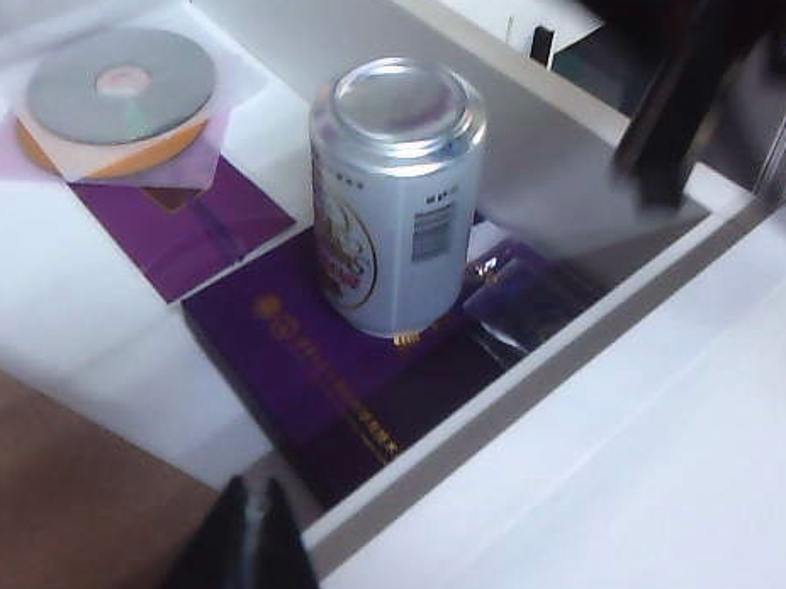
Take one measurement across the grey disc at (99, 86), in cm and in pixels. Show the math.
Physical span: about 11.7 cm
Opposite edges: (29, 86), (213, 86)
Apparent span = 213 - 29 = 184 px
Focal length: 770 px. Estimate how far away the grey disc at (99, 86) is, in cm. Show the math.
Distance from the camera = focal length * physical span / apparent span = 770 * 11.7 / 184 = 49.0 cm
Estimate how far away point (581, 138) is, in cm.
31.3
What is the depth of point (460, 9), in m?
0.599
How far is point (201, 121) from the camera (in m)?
0.482
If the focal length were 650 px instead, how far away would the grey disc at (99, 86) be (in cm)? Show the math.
Distance from the camera = focal length * physical span / apparent span = 650 * 11.7 / 184 = 41.3 cm
